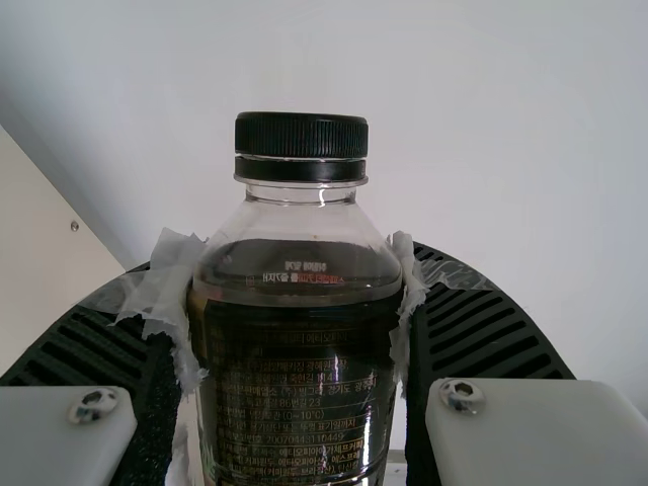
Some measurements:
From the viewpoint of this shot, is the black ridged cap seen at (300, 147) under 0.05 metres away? No.
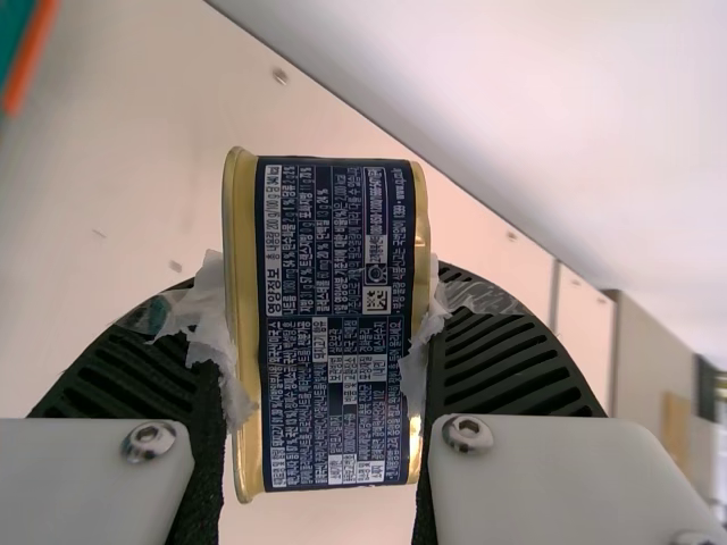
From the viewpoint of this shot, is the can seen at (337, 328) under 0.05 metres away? No.
